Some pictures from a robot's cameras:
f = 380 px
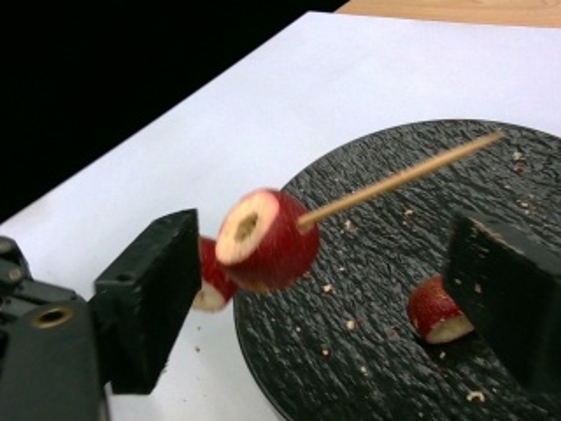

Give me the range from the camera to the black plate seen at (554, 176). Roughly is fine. Approximately 20 centimetres.
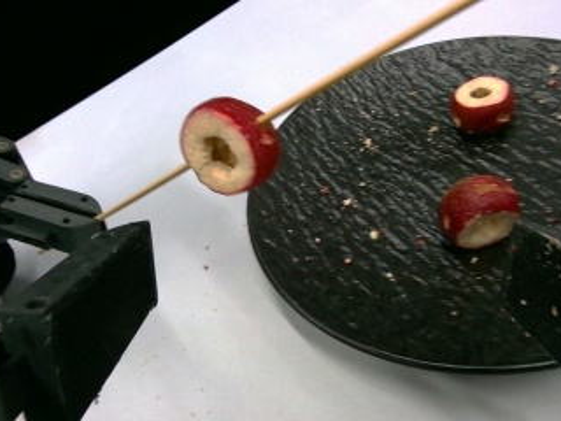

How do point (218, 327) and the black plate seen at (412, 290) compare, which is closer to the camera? The black plate seen at (412, 290).
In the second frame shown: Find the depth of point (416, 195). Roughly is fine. Approximately 19 centimetres.
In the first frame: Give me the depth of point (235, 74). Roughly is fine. Approximately 50 centimetres.
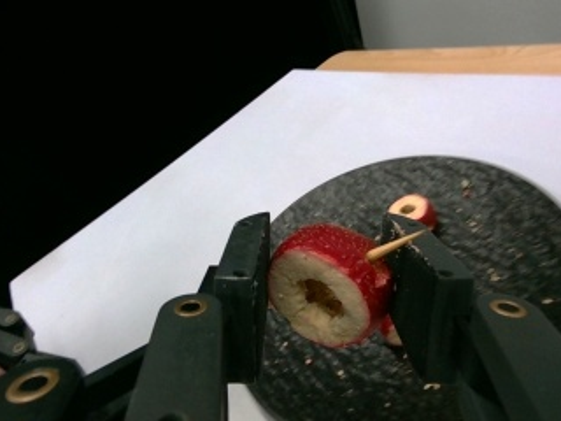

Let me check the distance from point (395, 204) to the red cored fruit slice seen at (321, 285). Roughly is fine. Approximately 17 centimetres.
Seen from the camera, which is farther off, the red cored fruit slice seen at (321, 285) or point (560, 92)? Point (560, 92).
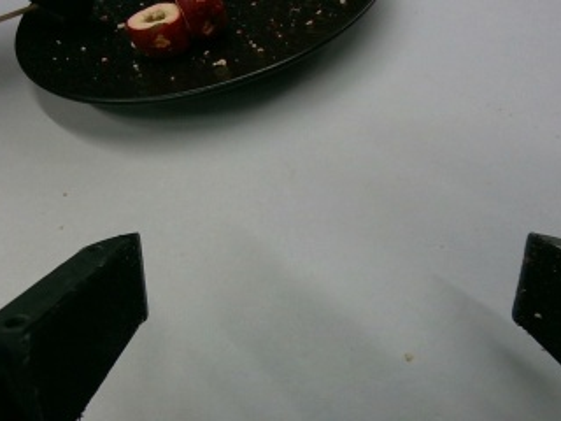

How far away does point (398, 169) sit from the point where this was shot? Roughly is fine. Approximately 15 centimetres.
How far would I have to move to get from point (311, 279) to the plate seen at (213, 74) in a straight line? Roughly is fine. Approximately 10 centimetres.
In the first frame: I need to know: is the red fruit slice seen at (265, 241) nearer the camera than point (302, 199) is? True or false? True.
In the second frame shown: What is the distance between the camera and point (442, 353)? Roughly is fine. Approximately 13 centimetres.
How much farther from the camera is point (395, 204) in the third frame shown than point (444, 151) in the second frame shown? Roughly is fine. 5 centimetres.
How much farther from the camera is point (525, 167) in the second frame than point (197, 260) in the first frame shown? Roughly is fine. 8 centimetres.
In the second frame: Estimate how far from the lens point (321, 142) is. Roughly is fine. Approximately 24 centimetres.
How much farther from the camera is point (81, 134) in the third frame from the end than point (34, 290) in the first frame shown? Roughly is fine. 21 centimetres.
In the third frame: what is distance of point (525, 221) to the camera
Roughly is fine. Approximately 21 centimetres.
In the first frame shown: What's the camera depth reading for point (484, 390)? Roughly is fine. Approximately 15 centimetres.
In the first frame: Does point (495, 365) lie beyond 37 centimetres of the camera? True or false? False.
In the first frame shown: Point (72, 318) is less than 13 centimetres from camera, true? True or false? True.
